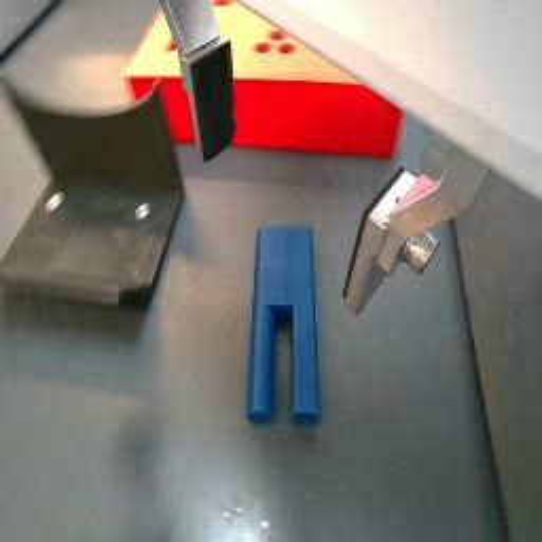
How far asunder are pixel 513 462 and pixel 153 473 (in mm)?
179

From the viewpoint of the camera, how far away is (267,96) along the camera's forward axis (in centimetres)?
26.5

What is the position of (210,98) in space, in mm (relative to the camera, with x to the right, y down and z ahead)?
(-26, -63, 161)

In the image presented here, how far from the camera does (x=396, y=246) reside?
109 mm

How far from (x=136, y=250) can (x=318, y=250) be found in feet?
0.43

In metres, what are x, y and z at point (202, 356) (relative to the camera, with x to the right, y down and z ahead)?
(-0.039, 0.040, 0.206)

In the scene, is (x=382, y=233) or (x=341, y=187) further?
(x=341, y=187)

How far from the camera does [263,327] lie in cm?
19.7

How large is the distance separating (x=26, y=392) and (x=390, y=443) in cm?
21.5

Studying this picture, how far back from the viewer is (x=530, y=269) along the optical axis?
0.594 feet

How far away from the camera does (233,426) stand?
0.18m

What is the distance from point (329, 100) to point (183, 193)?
130mm

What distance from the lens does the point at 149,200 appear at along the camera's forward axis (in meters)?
0.26

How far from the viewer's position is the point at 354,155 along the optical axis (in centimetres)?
28.7

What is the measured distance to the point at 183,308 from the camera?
223 mm

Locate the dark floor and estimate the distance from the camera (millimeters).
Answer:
(282, 320), 213 millimeters

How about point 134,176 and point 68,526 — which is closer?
point 68,526

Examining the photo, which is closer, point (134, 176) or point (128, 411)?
point (128, 411)
